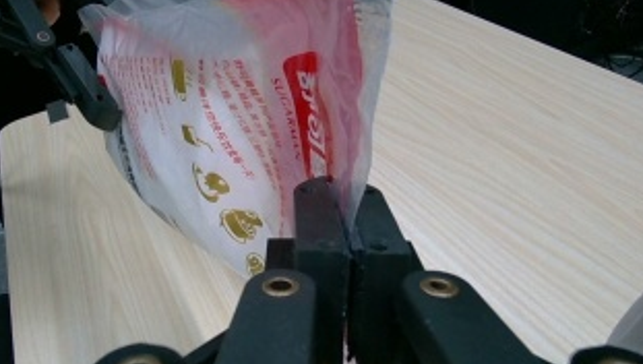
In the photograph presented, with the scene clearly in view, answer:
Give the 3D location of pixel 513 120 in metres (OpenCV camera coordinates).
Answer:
(0.181, -0.058, 0.436)

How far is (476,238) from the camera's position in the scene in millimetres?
334

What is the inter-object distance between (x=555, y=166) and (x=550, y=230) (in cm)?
7.5

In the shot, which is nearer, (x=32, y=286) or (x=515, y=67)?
(x=32, y=286)

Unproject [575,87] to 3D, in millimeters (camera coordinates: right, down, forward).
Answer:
(257, -95, 471)

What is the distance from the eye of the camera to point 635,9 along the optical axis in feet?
5.517

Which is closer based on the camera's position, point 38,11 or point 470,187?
point 38,11

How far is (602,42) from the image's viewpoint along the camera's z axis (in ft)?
5.280

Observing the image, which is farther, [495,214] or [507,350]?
[495,214]

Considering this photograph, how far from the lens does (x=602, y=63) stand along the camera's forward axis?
1611 mm

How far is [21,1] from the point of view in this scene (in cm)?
19.2

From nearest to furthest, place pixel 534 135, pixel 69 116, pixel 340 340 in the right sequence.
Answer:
pixel 340 340, pixel 534 135, pixel 69 116

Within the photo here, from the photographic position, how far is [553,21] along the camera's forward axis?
1469 mm

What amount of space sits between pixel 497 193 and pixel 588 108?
159mm

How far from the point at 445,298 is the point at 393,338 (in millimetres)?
16

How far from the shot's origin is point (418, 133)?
0.430 m

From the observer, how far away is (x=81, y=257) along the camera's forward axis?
0.339m

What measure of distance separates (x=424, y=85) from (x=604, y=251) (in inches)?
9.56

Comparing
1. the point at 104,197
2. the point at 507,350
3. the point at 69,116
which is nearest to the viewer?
the point at 507,350

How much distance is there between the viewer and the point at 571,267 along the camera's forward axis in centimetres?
31.2

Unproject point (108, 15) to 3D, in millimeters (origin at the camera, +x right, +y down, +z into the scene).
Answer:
(-94, -73, 193)

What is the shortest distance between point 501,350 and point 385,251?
0.085 feet
